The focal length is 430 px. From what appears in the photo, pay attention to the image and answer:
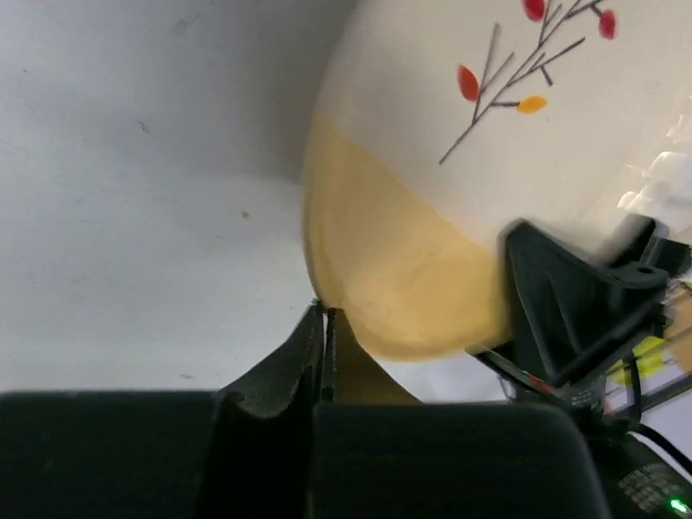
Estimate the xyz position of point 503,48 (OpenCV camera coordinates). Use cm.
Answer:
(5.1, -6.9, 14.1)

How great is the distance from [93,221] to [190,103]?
0.058m

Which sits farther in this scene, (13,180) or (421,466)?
(13,180)

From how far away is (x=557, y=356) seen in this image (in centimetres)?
20.9

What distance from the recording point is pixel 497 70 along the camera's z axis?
5.70 inches

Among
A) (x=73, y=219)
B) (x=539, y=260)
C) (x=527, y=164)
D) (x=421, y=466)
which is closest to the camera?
(x=421, y=466)

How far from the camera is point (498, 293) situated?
0.717ft

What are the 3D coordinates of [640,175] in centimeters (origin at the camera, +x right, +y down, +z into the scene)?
(14.4, -4.1, 21.0)

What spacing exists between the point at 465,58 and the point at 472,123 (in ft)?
0.077

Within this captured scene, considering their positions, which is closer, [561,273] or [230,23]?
[230,23]

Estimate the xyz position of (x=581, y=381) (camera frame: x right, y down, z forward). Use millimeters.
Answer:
(116, 60, 211)

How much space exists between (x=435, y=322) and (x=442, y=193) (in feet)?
0.218

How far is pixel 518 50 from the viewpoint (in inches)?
5.60

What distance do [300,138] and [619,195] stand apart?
0.162 metres

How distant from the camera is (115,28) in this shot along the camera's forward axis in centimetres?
10.9

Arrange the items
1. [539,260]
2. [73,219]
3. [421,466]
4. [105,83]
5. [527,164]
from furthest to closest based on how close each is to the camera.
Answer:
[539,260] → [527,164] → [73,219] → [105,83] → [421,466]

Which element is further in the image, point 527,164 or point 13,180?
point 527,164

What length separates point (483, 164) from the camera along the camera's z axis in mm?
168

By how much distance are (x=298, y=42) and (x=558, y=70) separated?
9.2 cm

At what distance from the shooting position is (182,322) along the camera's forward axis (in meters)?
0.220

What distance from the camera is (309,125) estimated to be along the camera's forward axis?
0.153 meters

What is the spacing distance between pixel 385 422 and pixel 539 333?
0.640 feet

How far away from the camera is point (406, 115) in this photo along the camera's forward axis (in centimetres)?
14.7
